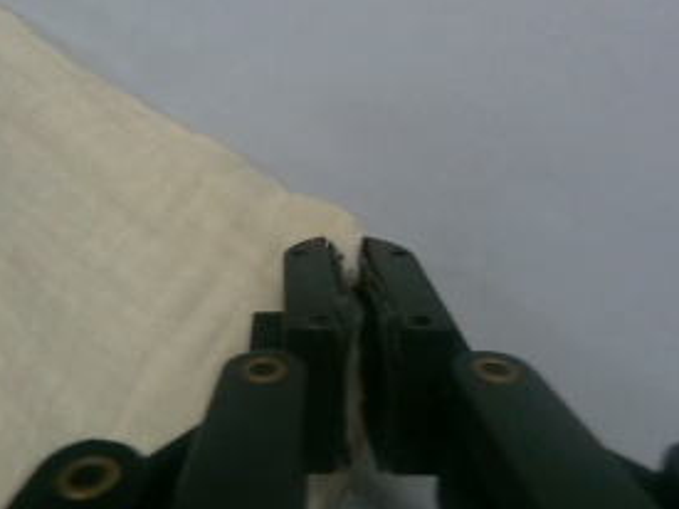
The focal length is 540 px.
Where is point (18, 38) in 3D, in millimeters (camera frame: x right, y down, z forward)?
(-105, -71, 167)

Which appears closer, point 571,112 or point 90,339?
point 90,339

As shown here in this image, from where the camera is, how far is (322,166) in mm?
138

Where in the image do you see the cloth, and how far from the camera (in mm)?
(20, 263), 114 mm

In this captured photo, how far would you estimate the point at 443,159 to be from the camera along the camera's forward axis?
0.450 ft

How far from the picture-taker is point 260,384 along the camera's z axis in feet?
0.219

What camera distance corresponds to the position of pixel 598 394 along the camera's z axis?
0.354ft

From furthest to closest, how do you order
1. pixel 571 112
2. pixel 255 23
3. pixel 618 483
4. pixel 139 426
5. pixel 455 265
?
pixel 255 23
pixel 571 112
pixel 455 265
pixel 139 426
pixel 618 483

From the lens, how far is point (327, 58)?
15.7 centimetres

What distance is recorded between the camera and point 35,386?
0.093m

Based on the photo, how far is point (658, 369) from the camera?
0.110m

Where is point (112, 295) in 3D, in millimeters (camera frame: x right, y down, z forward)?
(-45, 8, 104)

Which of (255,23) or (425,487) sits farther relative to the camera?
(255,23)

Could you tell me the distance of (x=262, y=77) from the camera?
15.5 centimetres

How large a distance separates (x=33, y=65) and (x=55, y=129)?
0.035m

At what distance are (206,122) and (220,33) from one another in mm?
38

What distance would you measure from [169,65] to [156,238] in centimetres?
7.2

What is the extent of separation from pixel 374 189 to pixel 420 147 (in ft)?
0.058
